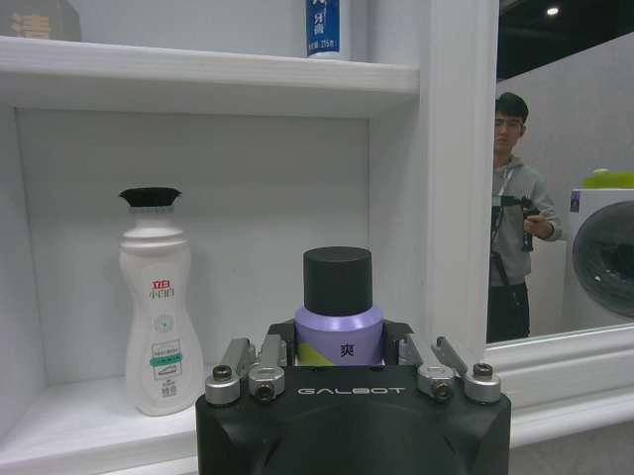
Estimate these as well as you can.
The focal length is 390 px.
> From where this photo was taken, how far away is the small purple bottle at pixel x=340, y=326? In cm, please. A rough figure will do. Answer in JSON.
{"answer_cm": 18}
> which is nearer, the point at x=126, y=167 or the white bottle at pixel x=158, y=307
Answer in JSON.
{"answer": "white bottle at pixel x=158, y=307"}
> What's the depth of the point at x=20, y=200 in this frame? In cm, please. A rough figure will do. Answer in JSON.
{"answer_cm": 27}
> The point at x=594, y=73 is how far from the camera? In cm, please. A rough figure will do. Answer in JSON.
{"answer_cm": 208}
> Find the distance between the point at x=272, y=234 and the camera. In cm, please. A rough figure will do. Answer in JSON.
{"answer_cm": 32}
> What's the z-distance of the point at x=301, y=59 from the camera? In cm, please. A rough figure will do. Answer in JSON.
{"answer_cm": 23}
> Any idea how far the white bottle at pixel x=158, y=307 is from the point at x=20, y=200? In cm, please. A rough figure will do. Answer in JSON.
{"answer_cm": 13}
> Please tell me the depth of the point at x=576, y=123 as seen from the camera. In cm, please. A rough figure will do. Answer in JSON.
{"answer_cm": 214}
